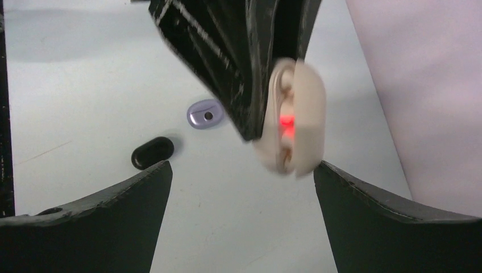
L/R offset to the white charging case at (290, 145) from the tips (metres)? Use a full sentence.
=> For the fingers to line up with the white charging case at (290, 145), the hand should shift 0.025 metres to the right.
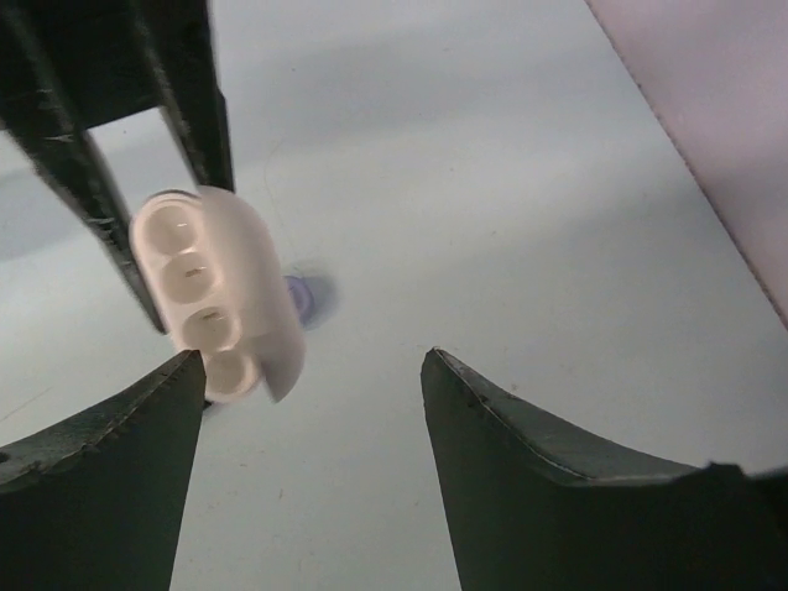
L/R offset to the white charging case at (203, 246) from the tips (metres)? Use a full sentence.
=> For the fingers to line up with the white charging case at (203, 246), the hand should shift 0.030 metres to the left.
